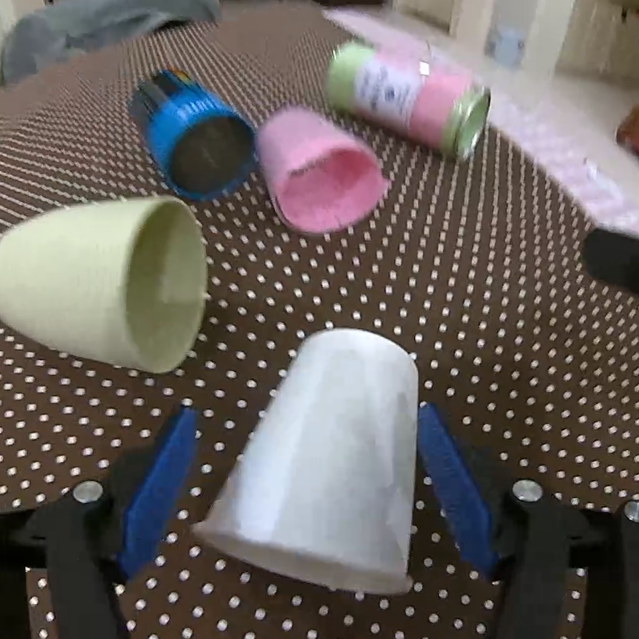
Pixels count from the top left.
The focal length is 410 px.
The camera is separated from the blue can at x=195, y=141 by 23.7 cm.
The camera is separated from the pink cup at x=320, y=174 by 24.4 cm.
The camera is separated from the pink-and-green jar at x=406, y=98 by 28.0 cm.
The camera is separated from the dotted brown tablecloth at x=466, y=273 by 23.6 cm.
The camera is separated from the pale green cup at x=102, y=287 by 13.7 cm.
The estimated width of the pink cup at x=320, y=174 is 6.1 cm.
